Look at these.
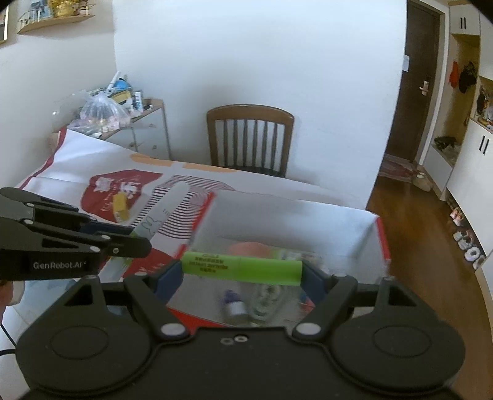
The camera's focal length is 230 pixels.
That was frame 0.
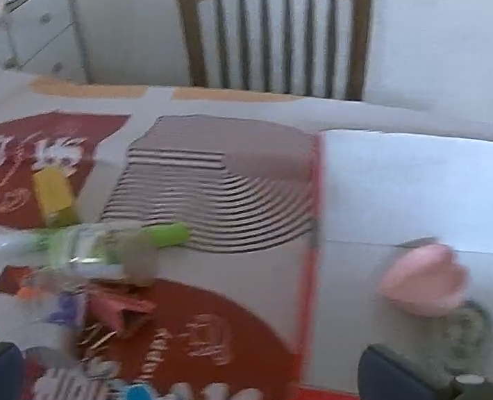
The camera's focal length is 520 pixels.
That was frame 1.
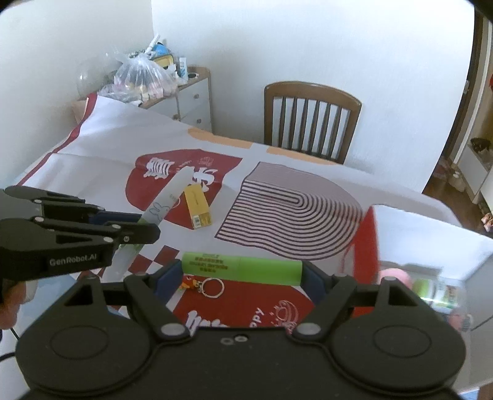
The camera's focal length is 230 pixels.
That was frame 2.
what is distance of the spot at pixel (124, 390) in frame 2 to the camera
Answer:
About 33 mm.
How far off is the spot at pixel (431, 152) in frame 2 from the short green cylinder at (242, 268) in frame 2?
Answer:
They're about 1266 mm apart.
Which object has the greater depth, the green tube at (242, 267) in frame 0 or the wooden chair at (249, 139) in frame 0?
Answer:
The wooden chair is further away.
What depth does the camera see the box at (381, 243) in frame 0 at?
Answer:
The camera is 283 mm from the box at (381, 243) in frame 0.
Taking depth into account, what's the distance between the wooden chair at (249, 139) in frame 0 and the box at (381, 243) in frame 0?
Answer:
About 1035 mm.
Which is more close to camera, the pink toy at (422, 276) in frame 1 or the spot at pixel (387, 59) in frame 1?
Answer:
The pink toy at (422, 276) in frame 1, it seems.
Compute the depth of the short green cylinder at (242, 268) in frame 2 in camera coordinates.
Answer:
130 mm from the camera.
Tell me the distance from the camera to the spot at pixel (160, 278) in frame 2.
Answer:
Its depth is about 101 mm.
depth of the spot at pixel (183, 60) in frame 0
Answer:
Looks like 1012 mm.
